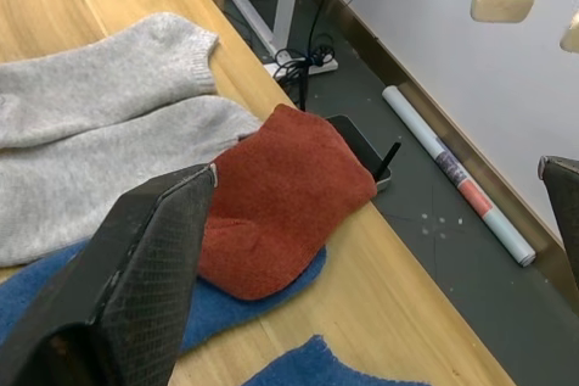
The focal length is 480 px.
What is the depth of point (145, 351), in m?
0.07
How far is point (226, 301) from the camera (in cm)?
25.5
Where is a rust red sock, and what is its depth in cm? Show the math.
Position in the image: (293, 180)
Edges: (219, 156), (318, 250)
Span in the image = √((318 - 219)² + (250 - 156)²) = 137 px
Real span ≈ 8.6 cm
Depth = focal length · real span / span in the image = 480 · 8.6 / 137 = 30.1 cm
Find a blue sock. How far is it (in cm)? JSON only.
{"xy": [214, 312], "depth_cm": 24.9}
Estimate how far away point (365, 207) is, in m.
0.33
